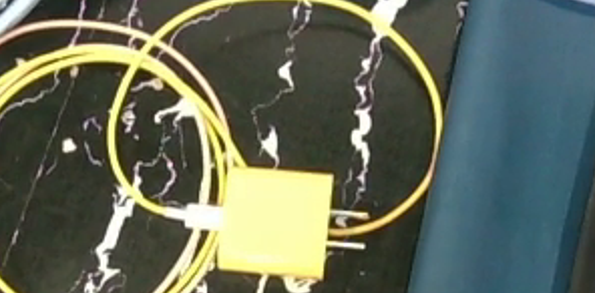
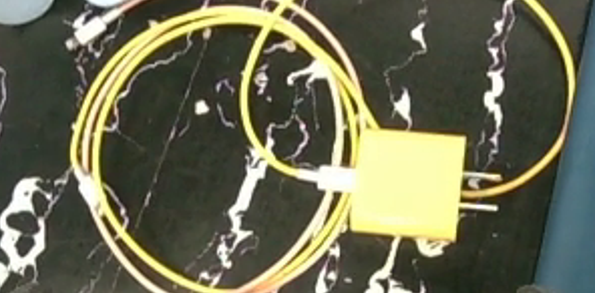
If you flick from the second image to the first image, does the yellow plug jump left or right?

Left

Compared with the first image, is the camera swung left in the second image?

Yes

